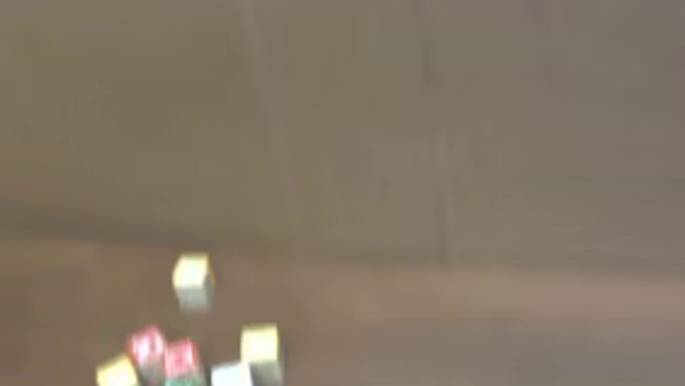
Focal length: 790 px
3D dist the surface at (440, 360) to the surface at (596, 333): 11.8 cm
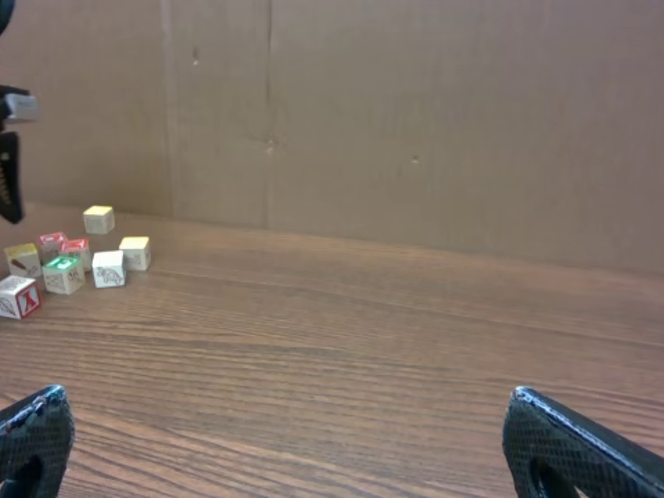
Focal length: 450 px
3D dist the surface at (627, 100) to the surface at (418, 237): 27.2 cm
